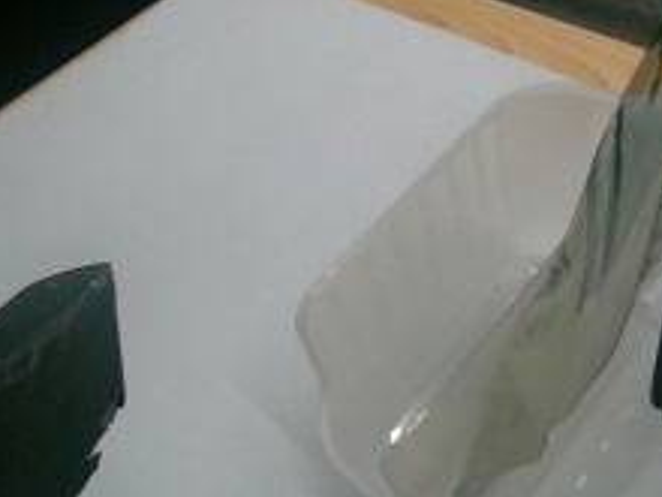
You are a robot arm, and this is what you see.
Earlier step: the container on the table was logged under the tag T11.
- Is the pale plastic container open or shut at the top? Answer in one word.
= Open
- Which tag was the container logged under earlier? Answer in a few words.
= Tag T11
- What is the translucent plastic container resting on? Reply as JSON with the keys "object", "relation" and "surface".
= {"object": "translucent plastic container", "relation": "on", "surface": "white tabletop"}
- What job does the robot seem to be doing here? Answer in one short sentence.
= It seems to be moving a shiny packet into or out of a plastic bin.
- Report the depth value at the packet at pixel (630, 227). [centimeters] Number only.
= 13.4
